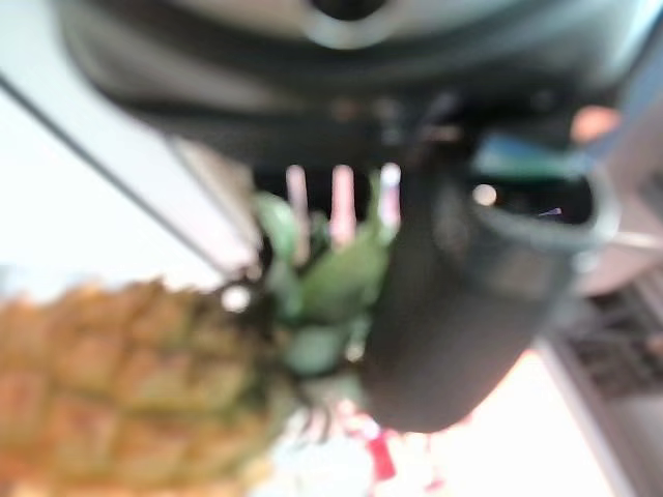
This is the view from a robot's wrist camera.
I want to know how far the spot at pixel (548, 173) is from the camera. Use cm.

From where the picture was taken, the spot at pixel (548, 173) is about 4.8 cm away.

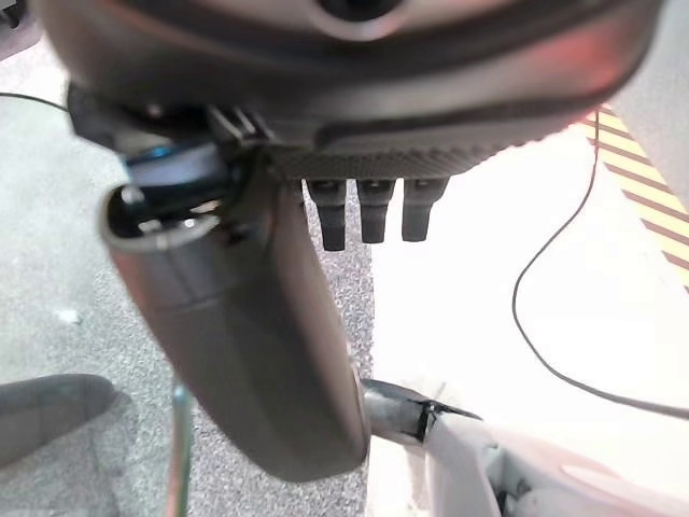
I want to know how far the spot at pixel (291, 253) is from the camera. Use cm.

From where the picture was taken, the spot at pixel (291, 253) is about 5.7 cm away.

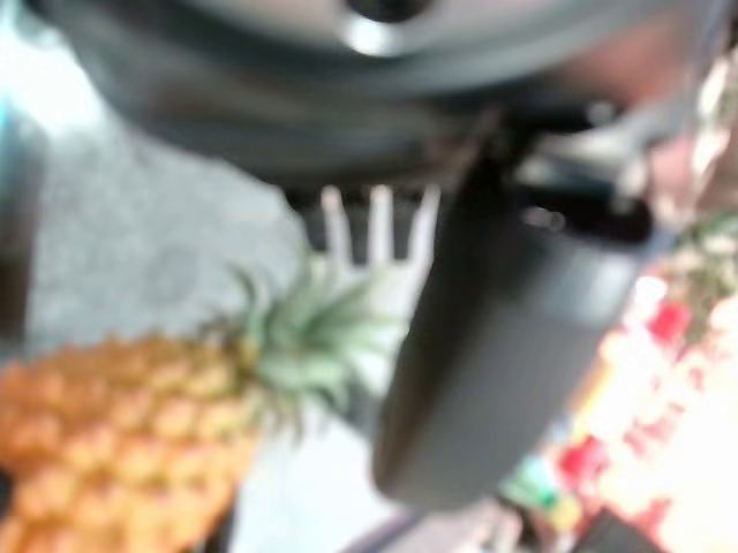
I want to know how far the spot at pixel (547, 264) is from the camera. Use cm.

From where the picture was taken, the spot at pixel (547, 264) is about 6.0 cm away.

